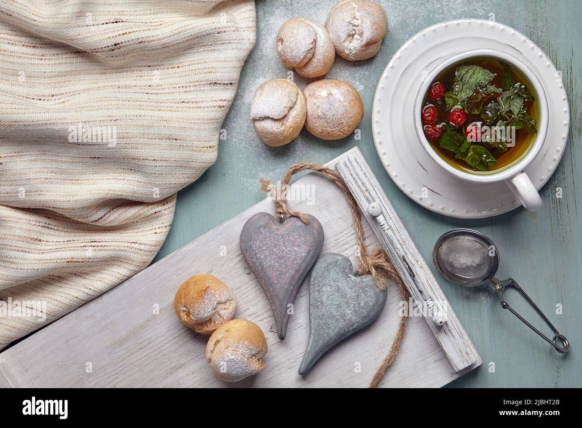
How wide is the white ceramic cup located at (510, 170) from the gripper's point of view? Give it in centimetres.
=> 9.3
What's the span of the decorative heart ornament located at (281, 258) along its longest direction? Give it in centimetres.
=> 9.5
check: width of the beaded rim saucer located at (405, 134) < 6.9 cm? Write 1 for yes and 0 for no.
=> 0
